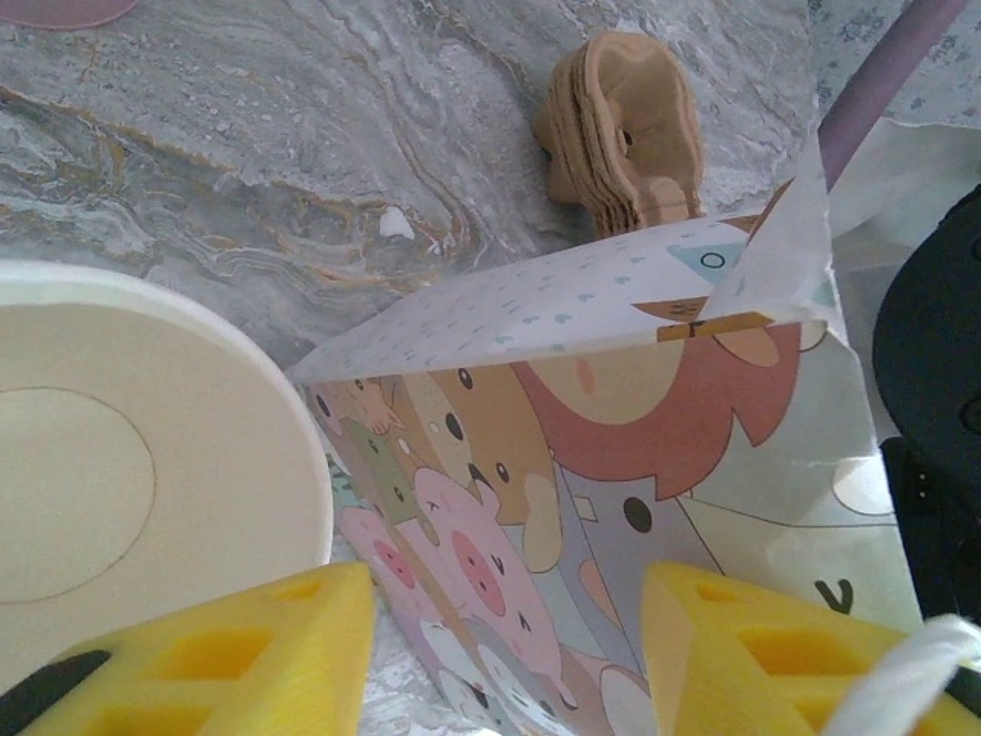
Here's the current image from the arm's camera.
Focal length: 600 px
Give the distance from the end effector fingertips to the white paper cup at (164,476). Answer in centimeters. ~14.2 cm
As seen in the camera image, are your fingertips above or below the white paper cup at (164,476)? below
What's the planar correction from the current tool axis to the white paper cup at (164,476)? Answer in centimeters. left by 10.7 cm, then down by 3.9 cm
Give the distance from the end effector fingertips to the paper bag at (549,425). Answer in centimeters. ~3.5 cm
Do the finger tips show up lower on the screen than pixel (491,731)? no
